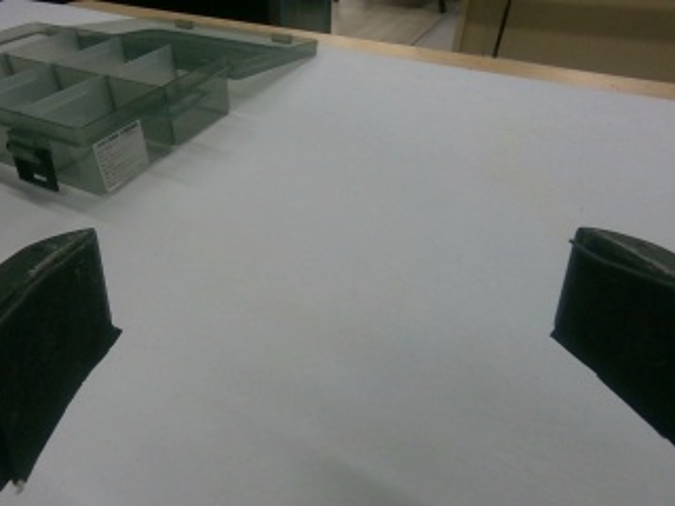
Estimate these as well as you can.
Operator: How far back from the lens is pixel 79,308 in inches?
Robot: 2.9 inches
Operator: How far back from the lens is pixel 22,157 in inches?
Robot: 9.1 inches
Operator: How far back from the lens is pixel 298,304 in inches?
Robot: 7.6 inches
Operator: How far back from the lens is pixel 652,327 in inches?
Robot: 2.9 inches
